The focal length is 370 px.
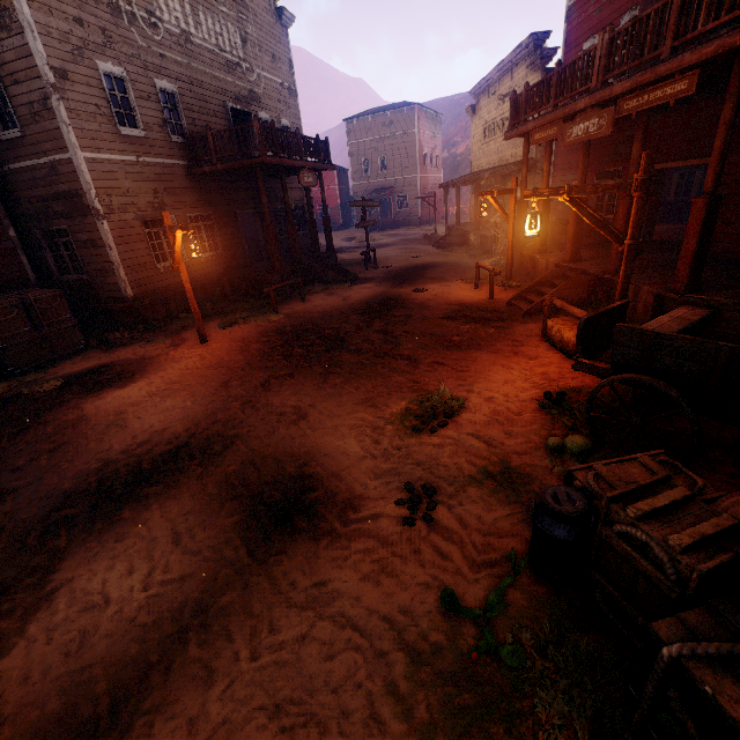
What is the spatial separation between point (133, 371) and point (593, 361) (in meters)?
9.52

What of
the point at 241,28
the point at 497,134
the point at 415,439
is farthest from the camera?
the point at 497,134

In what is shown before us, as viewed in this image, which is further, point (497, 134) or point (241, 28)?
point (497, 134)

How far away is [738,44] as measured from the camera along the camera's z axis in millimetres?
5137

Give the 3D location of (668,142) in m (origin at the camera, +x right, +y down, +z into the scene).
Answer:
(8.19, -6.23, 10.14)

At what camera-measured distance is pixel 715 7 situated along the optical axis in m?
5.56

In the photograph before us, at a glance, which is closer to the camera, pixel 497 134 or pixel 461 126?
pixel 497 134

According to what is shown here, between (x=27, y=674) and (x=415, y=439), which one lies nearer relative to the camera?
(x=27, y=674)

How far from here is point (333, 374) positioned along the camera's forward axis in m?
7.66

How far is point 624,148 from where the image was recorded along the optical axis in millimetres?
11750

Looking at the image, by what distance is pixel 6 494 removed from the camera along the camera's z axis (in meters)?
5.08

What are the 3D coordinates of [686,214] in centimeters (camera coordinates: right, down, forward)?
(1454, -715, 1702)

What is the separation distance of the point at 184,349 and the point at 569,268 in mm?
10872

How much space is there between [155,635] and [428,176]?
45.2 meters

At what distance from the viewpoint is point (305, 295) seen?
14.6 metres

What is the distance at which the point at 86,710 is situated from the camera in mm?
2693

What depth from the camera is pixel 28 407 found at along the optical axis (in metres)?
7.61

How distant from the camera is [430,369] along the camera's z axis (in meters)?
7.38

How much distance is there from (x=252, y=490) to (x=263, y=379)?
3.43 m

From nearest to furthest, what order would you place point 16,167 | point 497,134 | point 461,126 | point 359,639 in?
1. point 359,639
2. point 16,167
3. point 497,134
4. point 461,126

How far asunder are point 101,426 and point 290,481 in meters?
4.22

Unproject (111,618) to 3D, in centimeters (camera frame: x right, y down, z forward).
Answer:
(-231, 222, 331)

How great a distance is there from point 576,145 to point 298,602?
17.5 m
